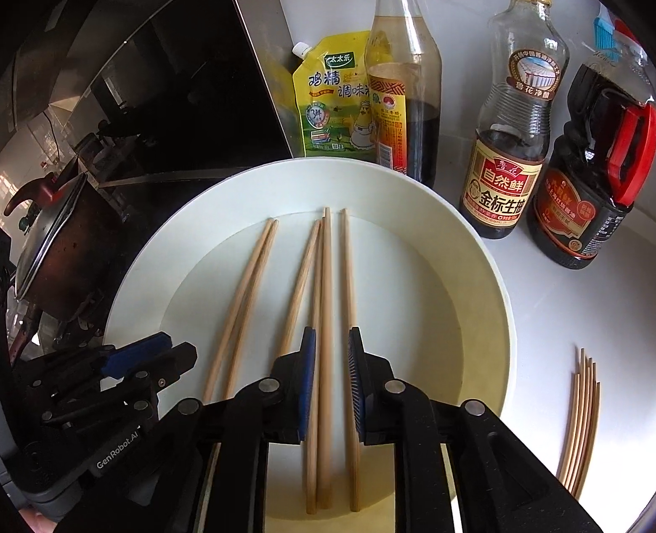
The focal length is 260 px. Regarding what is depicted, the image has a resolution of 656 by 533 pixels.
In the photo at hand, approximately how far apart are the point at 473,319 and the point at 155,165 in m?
0.597

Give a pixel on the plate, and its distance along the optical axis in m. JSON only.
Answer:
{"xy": [490, 285], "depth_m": 0.124}

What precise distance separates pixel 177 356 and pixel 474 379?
0.579 ft

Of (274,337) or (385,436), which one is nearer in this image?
(385,436)

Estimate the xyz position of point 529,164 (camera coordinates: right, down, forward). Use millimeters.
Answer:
(152, -79, 140)

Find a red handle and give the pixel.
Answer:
[645, 158]

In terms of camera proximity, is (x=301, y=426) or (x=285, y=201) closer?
(x=301, y=426)

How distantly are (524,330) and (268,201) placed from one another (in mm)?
261

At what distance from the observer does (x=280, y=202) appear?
0.781ft

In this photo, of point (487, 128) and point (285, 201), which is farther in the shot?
point (285, 201)

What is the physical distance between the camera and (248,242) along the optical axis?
242mm

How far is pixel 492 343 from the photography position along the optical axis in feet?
0.376

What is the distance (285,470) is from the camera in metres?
0.129

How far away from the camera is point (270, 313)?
197 mm

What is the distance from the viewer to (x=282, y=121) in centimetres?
27.2

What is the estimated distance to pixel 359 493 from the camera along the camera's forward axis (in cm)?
11.5

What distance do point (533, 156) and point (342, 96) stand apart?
0.739 feet

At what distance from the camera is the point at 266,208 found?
24.2 centimetres

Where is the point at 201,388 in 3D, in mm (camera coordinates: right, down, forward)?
(-101, 96, 172)
